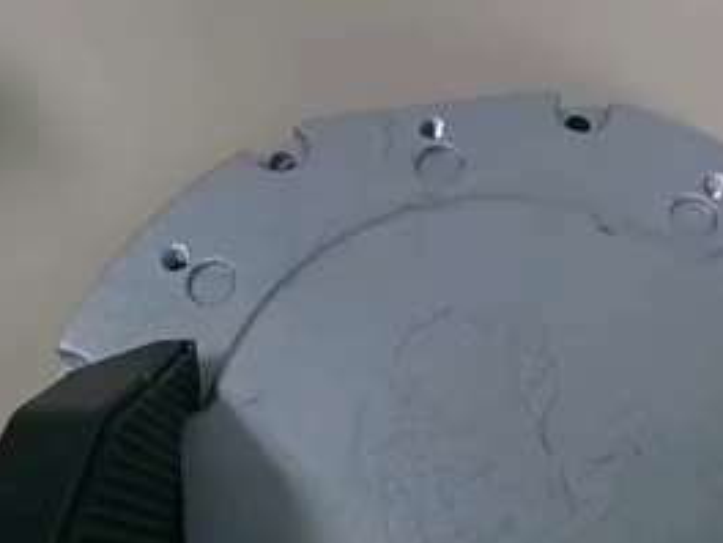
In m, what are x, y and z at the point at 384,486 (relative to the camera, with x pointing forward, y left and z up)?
(0.089, -0.002, -0.018)

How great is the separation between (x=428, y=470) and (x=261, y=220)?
0.03 m

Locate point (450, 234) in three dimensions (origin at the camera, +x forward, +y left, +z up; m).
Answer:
(0.100, -0.008, 0.003)

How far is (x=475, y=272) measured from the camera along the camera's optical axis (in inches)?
3.86

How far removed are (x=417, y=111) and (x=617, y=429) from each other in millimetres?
39

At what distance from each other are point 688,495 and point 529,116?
42 mm

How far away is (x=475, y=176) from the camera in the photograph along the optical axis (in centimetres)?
10.6

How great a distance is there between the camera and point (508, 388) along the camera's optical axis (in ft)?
0.30

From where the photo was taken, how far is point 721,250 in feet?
0.34

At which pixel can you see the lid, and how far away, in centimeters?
(513, 481), 8.9 centimeters

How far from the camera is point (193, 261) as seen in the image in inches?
4.09

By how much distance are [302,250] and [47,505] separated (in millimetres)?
42

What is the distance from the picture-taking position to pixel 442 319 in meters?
0.10

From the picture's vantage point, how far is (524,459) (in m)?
0.09

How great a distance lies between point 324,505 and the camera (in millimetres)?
89
